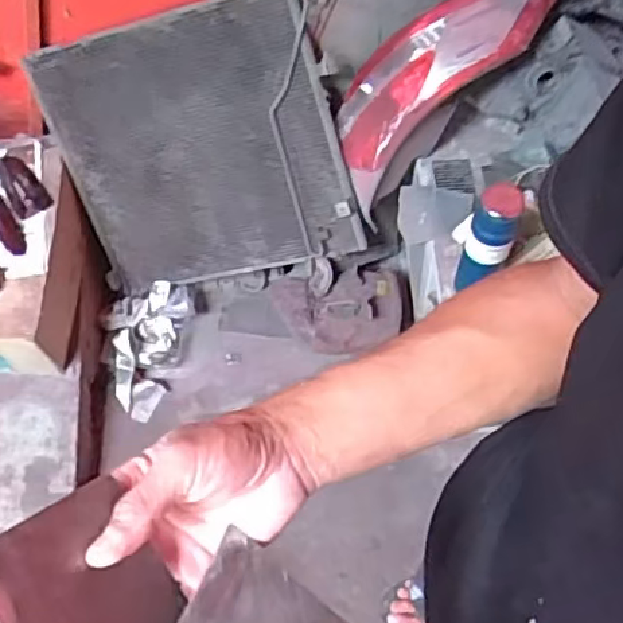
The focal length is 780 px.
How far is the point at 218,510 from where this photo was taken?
0.458 m

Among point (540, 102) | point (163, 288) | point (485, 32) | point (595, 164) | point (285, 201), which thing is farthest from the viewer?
point (163, 288)

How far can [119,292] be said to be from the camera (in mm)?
1571

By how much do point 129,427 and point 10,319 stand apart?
323 mm

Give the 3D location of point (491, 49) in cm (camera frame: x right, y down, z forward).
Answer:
(24.5, -35.6, 105.2)

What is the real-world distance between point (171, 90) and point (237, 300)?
0.438 metres

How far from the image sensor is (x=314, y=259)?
1.422m

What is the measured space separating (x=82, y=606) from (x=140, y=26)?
1060mm

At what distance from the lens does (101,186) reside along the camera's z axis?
1436mm

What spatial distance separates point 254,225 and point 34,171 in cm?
43.1

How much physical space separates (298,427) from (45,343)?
109.5cm

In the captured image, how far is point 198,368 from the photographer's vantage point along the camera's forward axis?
156.5cm

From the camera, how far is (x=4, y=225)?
141.6 centimetres

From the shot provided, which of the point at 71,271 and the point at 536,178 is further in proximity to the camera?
the point at 71,271

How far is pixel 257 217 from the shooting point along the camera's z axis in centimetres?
143.0

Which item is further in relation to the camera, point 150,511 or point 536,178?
point 536,178

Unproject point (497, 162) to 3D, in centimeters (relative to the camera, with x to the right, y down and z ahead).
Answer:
(29.4, -23.7, 123.4)

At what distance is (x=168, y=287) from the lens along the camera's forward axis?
5.093ft

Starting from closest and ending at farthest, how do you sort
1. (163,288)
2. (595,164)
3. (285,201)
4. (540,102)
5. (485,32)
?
(595,164), (485,32), (540,102), (285,201), (163,288)

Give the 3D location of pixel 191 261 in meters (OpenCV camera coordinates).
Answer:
(-0.236, -0.098, 1.520)

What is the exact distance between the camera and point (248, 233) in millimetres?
1459

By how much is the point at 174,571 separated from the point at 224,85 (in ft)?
3.189
